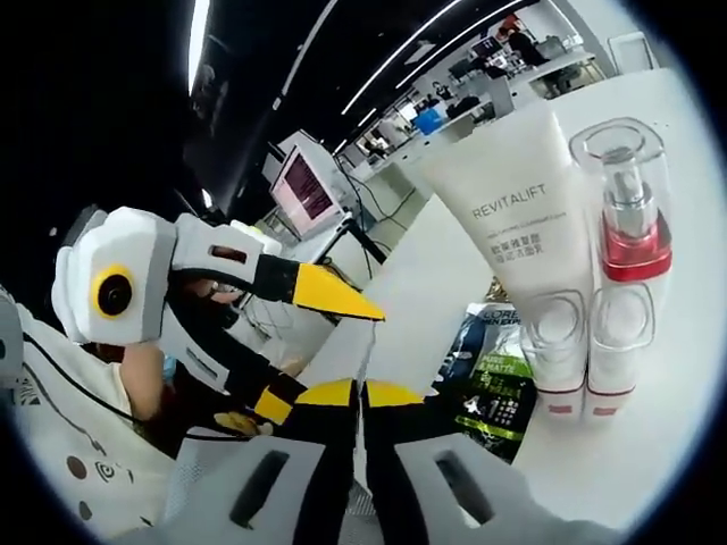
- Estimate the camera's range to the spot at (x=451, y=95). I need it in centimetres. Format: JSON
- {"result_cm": 378.7}
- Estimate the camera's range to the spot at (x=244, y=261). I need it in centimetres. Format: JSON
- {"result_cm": 11.7}
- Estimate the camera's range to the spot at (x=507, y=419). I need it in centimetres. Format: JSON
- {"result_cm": 13.6}
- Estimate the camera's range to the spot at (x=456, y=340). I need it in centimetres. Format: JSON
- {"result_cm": 24.5}
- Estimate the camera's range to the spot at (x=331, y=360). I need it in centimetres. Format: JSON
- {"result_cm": 41.2}
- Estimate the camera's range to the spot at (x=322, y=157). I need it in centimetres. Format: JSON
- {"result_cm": 400.5}
